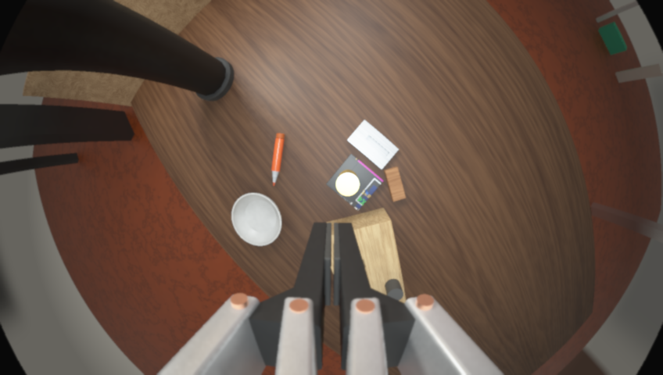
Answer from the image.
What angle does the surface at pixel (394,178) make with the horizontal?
0 deg.
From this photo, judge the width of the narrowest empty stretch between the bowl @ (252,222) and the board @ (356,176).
3.6in.
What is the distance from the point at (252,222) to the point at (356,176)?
8.7in.
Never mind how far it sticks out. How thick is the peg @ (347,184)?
1.2in.
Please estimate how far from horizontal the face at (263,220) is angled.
0 deg.
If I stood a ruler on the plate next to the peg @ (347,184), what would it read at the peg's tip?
2.5in.
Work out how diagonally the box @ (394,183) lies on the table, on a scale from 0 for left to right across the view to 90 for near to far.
72 deg.
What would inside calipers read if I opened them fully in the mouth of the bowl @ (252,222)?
3.6in.
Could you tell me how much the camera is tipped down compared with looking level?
80 deg.
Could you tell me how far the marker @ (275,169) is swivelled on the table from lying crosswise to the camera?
81 deg.
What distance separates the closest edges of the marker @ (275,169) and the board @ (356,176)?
3.3in.
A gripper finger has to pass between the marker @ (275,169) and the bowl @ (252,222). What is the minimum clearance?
0.9in.
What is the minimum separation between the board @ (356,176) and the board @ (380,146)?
0.5in.
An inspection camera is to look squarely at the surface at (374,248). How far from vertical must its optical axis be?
0 deg.
